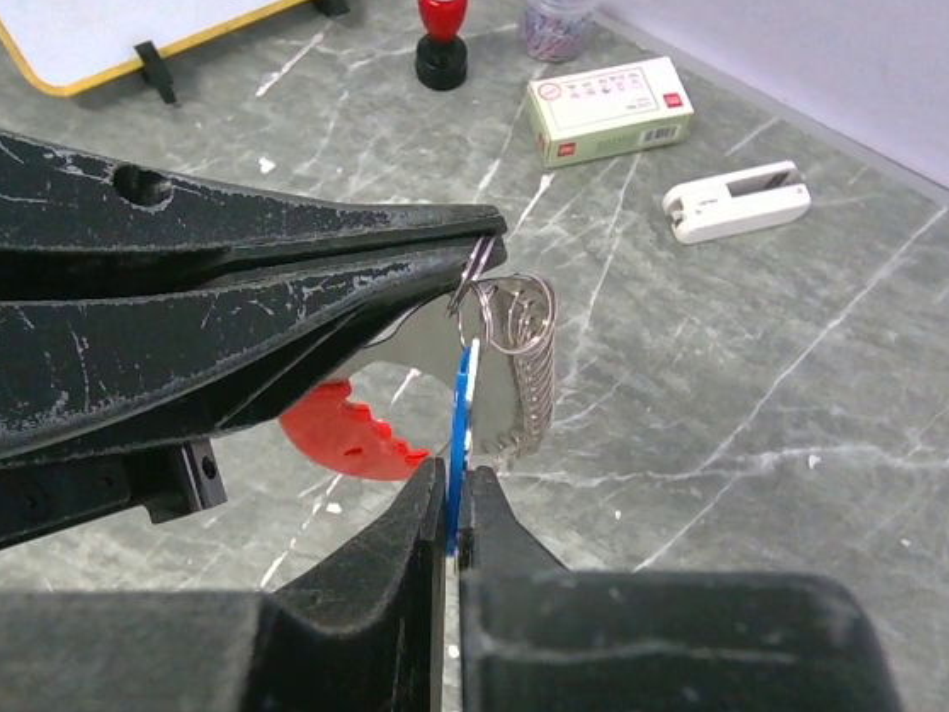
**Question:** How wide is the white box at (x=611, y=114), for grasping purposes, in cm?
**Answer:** 6.2 cm

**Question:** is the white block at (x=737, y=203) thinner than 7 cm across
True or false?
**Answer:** True

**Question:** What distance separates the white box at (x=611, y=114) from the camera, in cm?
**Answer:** 48.1 cm

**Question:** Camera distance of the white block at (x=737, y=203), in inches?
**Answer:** 18.7 in

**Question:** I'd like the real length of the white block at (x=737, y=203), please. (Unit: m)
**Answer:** 0.102 m

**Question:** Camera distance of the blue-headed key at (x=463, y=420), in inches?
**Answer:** 5.8 in

